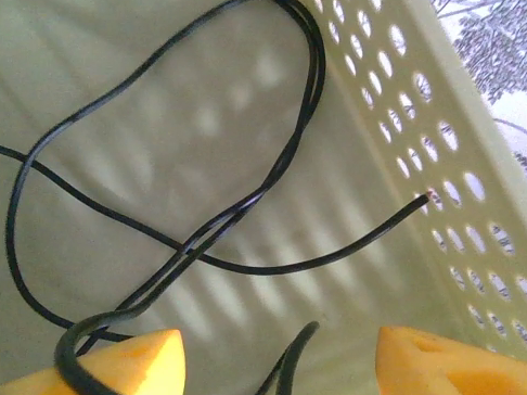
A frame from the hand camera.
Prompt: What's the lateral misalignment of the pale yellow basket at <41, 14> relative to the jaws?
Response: left by 11.1 cm

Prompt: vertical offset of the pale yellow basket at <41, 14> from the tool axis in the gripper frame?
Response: up by 6.2 cm

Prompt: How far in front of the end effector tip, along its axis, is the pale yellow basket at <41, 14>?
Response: 14.7 cm

